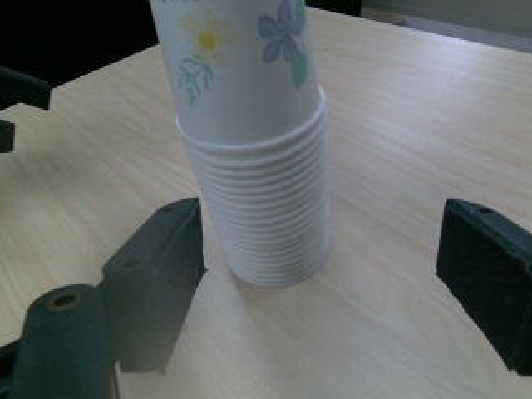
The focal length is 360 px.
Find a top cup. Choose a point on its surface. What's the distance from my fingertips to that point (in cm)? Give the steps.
Where the fingertips would meet: at (317, 220), depth ≈ 11.2 cm
Top cup: at (233, 42), depth ≈ 12.6 cm
Forward = object depth − fingertip depth = 12.6 − 11.2 = 1.4 cm
Right of the fingertips ≈ -2.8 cm
Down from the fingertips ≈ -6.1 cm
Straight-line distance = √(forward² + right² + down²) = √(1.4² + (-2.8)² + (-6.1)²) = 6.9 cm
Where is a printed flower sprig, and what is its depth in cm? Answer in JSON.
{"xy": [283, 29], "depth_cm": 12.9}
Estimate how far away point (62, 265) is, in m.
0.254
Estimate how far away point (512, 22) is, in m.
1.356
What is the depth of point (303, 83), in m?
0.147
